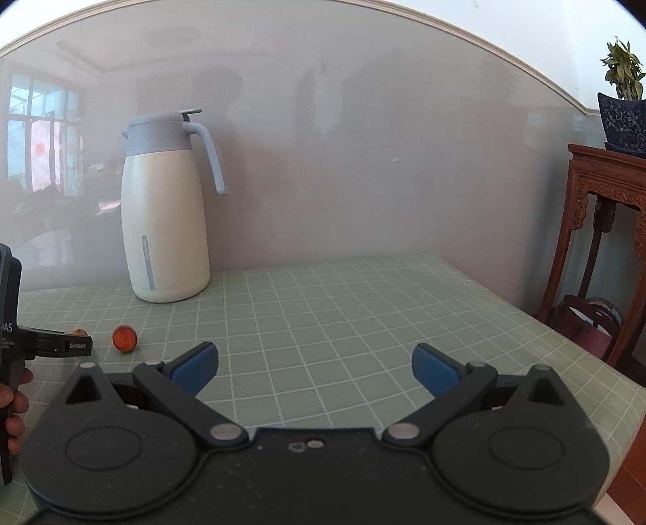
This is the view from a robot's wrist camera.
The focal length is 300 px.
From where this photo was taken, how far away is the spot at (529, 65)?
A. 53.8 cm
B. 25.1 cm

A. 53.8 cm

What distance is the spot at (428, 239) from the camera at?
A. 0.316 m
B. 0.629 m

B. 0.629 m

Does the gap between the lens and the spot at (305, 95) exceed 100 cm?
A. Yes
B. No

B. No

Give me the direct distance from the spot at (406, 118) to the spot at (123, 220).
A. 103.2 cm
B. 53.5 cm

B. 53.5 cm

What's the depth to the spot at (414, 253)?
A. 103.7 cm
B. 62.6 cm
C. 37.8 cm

B. 62.6 cm

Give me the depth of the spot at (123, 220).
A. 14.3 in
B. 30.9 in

A. 14.3 in

